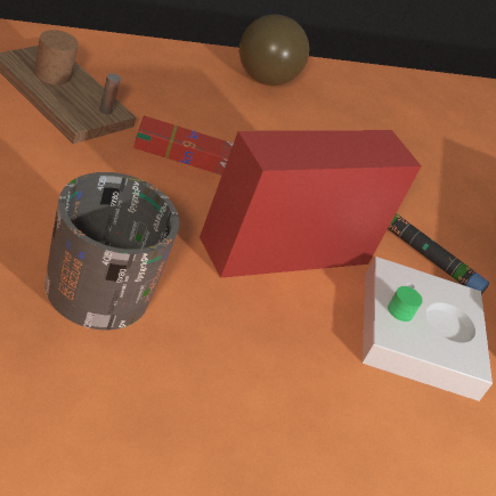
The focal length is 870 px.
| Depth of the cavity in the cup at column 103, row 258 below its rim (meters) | 0.052 |
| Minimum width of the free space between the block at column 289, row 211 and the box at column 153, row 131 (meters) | 0.049 |
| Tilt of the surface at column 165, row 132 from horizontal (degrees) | 1 |
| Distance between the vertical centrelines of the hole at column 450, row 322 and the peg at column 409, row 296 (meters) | 0.033 |
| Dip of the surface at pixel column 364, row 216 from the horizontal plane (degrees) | 90 |
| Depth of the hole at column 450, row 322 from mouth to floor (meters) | 0.007 |
